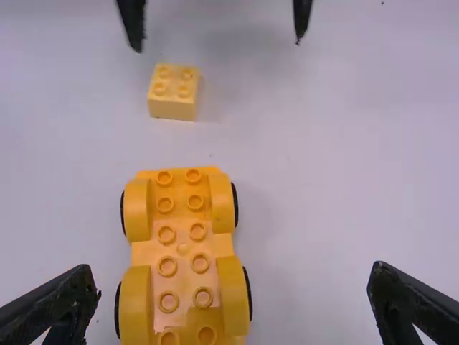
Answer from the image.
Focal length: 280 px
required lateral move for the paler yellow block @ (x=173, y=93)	Left.
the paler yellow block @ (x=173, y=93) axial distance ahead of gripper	12.9 centimeters.
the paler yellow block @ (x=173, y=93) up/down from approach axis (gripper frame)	Up 3.9 centimeters.
